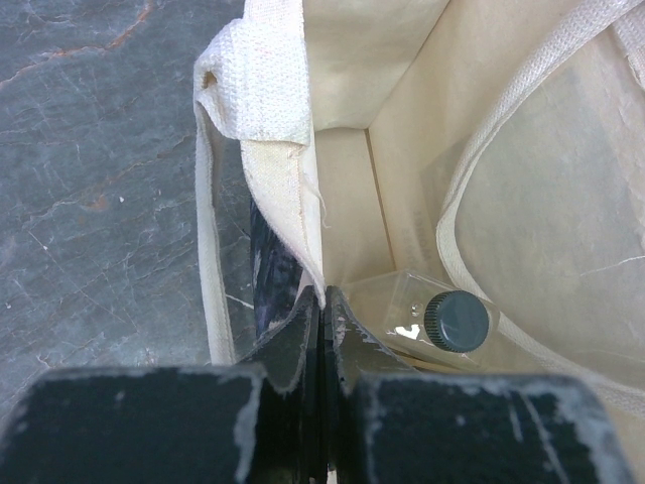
Prompt: Find the depth of the bag @ (403, 121). Round it.
Response: roughly 34 centimeters

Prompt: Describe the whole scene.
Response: An open cream-coloured cloth bag with pale straps sits on a dark grey, stone-like surface. A clear container with a dark ridged cap is inside it. Two dark, worn gripper jaws at the bottom of the view meet at the edge of the bag.

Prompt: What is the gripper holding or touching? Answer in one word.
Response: Bag

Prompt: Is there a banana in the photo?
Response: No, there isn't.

